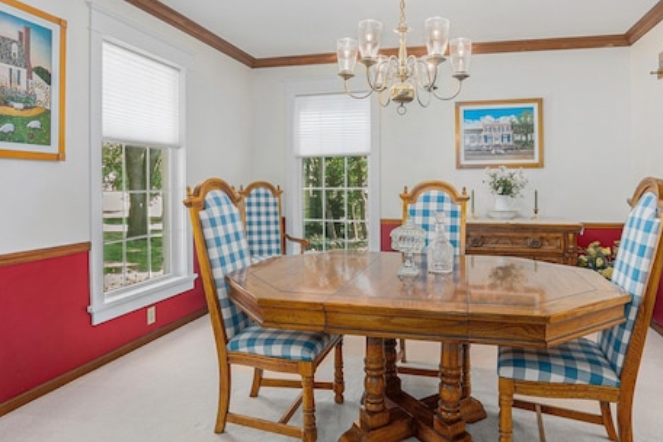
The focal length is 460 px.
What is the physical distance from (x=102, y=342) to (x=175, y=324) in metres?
0.75

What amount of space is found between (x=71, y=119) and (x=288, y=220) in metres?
2.43

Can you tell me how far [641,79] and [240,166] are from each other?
383 centimetres

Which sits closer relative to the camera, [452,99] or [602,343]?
[602,343]

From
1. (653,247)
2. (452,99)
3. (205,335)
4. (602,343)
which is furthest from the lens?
(452,99)

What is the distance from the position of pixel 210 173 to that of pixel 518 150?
290cm

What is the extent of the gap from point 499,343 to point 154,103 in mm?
3093

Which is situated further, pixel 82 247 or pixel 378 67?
pixel 82 247

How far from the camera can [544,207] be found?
4217 mm

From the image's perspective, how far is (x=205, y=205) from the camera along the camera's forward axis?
7.43ft

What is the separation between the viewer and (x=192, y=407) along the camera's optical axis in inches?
100

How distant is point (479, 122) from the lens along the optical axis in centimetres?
431

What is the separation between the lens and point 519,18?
352 cm

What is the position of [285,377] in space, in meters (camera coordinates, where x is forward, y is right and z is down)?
(2.93, -0.27, 0.96)

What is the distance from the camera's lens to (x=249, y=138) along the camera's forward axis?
4918 mm

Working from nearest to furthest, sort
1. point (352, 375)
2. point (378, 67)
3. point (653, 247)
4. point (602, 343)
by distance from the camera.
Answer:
point (653, 247) < point (602, 343) < point (378, 67) < point (352, 375)

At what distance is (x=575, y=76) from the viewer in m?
4.05

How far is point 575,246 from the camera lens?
360 cm

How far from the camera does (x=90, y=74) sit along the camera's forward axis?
2956 millimetres

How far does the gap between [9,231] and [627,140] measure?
4.71 metres

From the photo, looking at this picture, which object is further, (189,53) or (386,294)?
(189,53)

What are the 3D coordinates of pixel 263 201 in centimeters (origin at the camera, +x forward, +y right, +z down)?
(408, -59, -18)

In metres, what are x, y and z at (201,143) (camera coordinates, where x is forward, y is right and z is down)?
(4.11, -1.14, -0.70)
